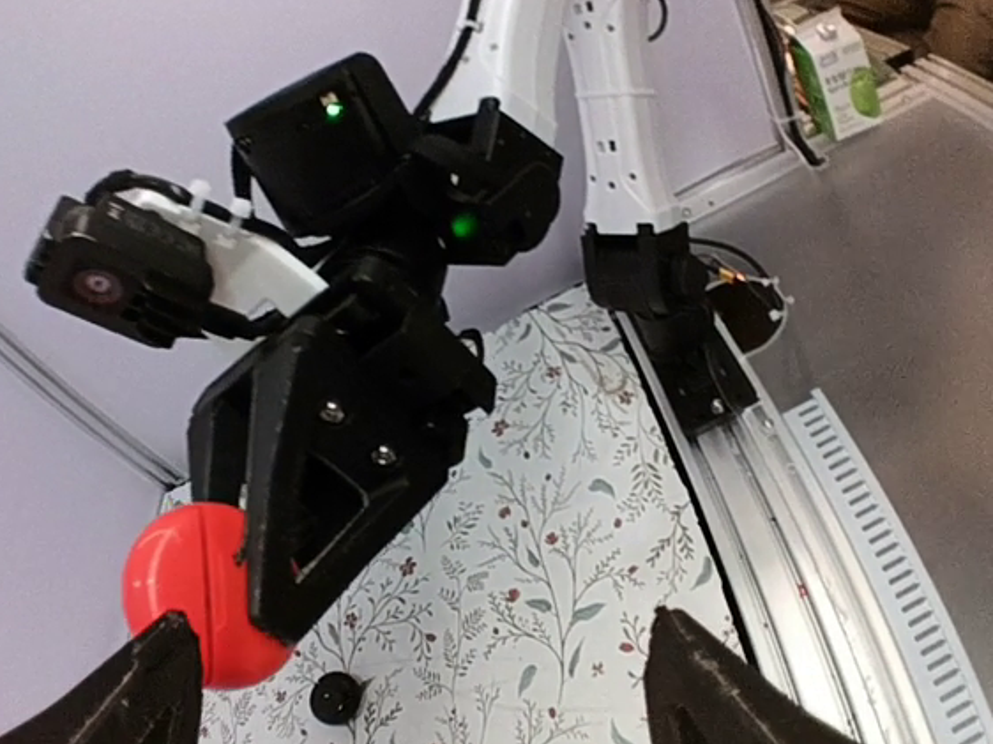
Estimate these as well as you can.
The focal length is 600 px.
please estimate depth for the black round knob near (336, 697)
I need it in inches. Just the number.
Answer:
17.7
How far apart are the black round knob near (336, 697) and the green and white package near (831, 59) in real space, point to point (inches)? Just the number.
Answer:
31.4
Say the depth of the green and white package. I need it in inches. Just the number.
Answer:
19.7
